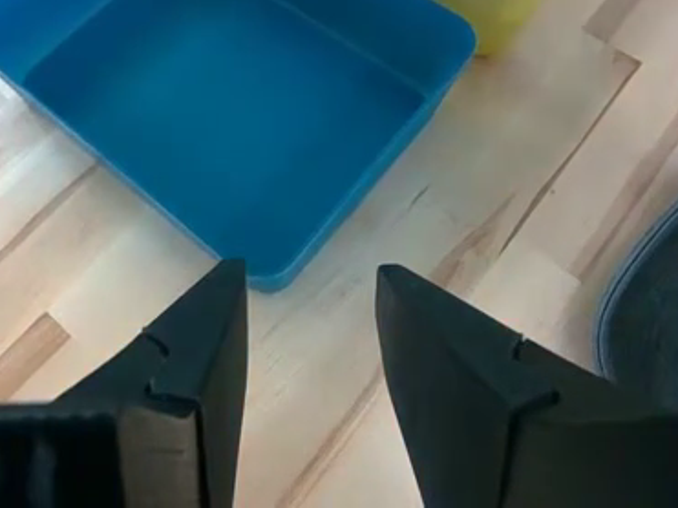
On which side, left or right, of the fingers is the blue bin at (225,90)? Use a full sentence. To line up with the blue bin at (225,90), the gripper must shift left.
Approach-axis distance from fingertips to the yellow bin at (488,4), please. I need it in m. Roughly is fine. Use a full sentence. The forward offset of the yellow bin at (488,4) from the gripper's fingertips along the tool axis is 0.27 m.
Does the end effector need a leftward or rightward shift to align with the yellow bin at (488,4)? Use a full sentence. For alignment with the yellow bin at (488,4), the direction of travel is right.
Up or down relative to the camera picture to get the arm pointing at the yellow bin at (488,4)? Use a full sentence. To be aimed dead at the yellow bin at (488,4), I should move in my camera view up.
